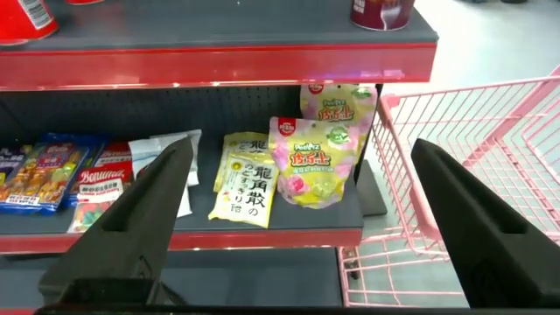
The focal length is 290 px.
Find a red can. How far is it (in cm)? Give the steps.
Position in the image: (378, 14)
Opposite edges: (351, 15), (409, 15)
Span in the image = 409 - 351 = 58 px
Actual span ≈ 6.0 cm
Distance from the camera = focal length · actual span / span in the image = 290 · 6.0 / 58 = 30.0 cm
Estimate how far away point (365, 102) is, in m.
0.629
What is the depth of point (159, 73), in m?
0.308
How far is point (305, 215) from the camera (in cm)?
62.9
